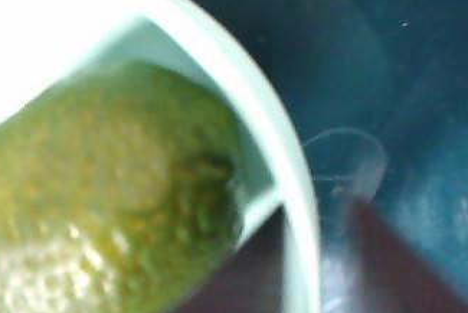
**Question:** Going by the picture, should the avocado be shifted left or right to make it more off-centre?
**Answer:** left

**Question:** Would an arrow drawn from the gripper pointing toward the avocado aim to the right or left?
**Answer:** left

